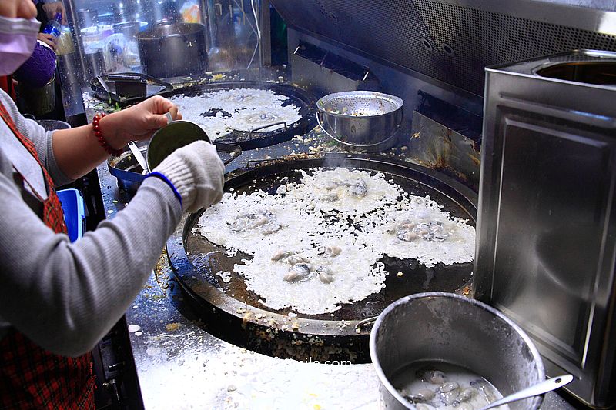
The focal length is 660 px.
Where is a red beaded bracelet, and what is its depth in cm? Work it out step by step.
Position in the image: (102, 138)
Opposite edges: (94, 116), (116, 156)
Apparent size = √((116 - 94)² + (156 - 116)²) = 46 px
True size ≈ 7.7 cm
Distance = focal length · true size / apparent size = 660 · 7.7 / 46 = 110.5 cm
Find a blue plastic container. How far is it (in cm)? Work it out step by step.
Position in the image: (73, 212)
Opposite edges: (68, 189), (78, 238)
Apparent size = √((78 - 68)² + (238 - 189)²) = 50 px
True size ≈ 9.8 cm
Distance = focal length · true size / apparent size = 660 · 9.8 / 50 = 129.4 cm
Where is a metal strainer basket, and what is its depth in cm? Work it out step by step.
Position in the image: (360, 118)
Opposite edges: (316, 113), (401, 122)
Apparent size = √((401 - 316)² + (122 - 113)²) = 85 px
True size ≈ 21.0 cm
Distance = focal length · true size / apparent size = 660 · 21.0 / 85 = 163.1 cm
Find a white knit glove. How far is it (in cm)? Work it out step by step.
Position in the image: (195, 175)
Opposite edges: (182, 147), (209, 205)
Apparent size = √((209 - 182)² + (205 - 147)²) = 64 px
True size ≈ 8.3 cm
Distance = focal length · true size / apparent size = 660 · 8.3 / 64 = 85.6 cm
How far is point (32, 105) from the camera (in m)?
2.102
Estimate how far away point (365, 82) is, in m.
1.831
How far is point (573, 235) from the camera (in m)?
0.791
